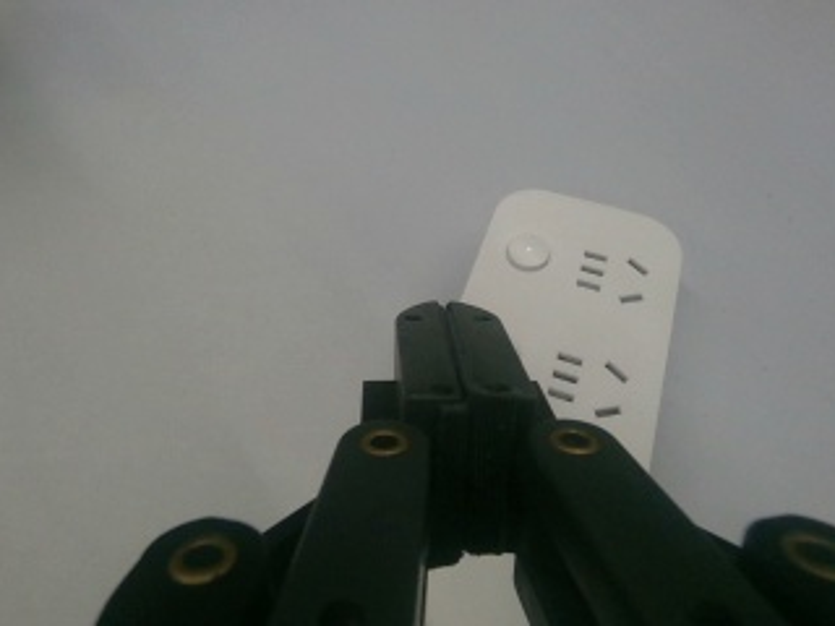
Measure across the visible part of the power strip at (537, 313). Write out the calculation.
True size ≈ 6.5 cm
Edge pixels: (466, 296), (666, 346)
Apparent size = √((666 − 466)² + (346 − 296)²) = 206 px
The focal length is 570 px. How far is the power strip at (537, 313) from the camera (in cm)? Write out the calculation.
Depth = focal length × true size ÷ apparent size = 570 × 6.5 ÷ 206 = 18.0 cm
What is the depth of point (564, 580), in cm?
6.2
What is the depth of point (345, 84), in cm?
30.4
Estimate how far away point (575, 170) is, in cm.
26.5
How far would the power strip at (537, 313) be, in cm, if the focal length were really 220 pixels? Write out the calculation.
Depth = focal length × true size ÷ apparent size = 220 × 6.5 ÷ 206 = 6.9 cm
